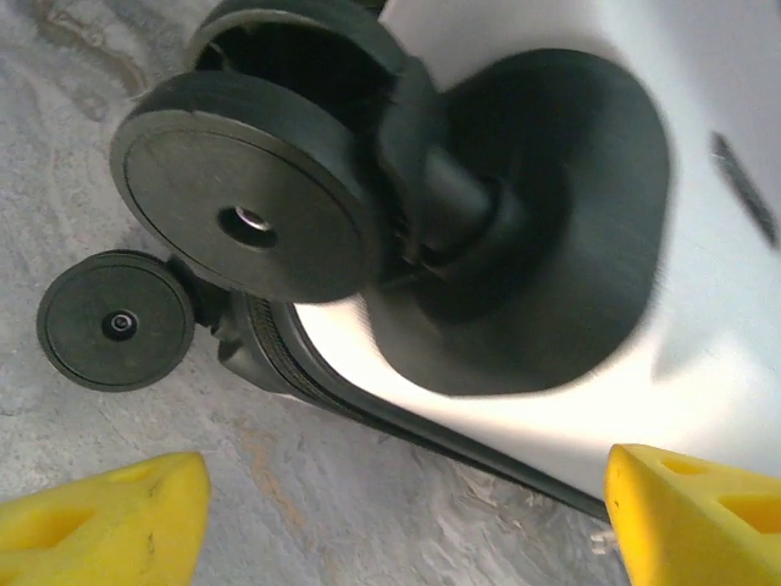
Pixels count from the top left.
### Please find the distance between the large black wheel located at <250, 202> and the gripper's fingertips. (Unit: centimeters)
6.0 centimeters

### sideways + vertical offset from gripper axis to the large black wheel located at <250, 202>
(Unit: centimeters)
3.0 centimeters to the left / 4.8 centimeters up

